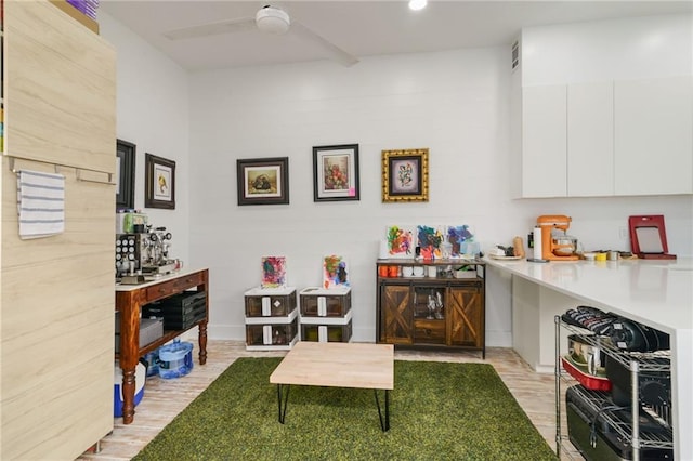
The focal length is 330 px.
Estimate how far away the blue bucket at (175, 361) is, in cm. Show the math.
Opposite edges: (176, 340), (175, 378)
Actual span ≈ 32.5 cm
Span in the image = sqrt((176 - 175)^2 + (378 - 340)^2) = 38 px
Distance = focal length * actual span / span in the image = 330 * 32.5 / 38 = 282.2 cm
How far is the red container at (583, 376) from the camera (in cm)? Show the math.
Opposite edges: (561, 364), (610, 389)
Actual span ≈ 26.1 cm
Span in the image = sqrt((610 - 561)^2 + (389 - 364)^2) = 55 px
Distance = focal length * actual span / span in the image = 330 * 26.1 / 55 = 156.6 cm
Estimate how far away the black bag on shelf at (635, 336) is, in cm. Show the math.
Opposite edges: (609, 327), (669, 349)
Actual span ≈ 27.3 cm
Span in the image = sqrt((669 - 609)^2 + (349 - 327)^2) = 64 px
Distance = focal length * actual span / span in the image = 330 * 27.3 / 64 = 140.8 cm
